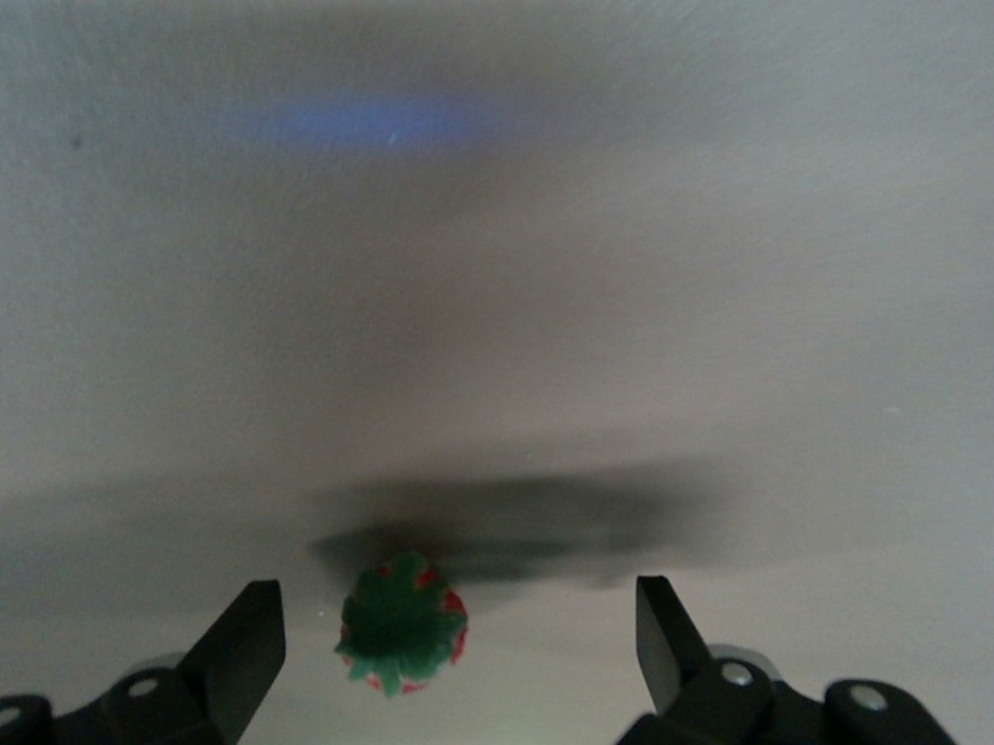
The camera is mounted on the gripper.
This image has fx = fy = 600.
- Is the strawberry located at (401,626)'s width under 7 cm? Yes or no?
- yes
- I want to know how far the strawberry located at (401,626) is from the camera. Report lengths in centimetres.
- about 14.6 cm
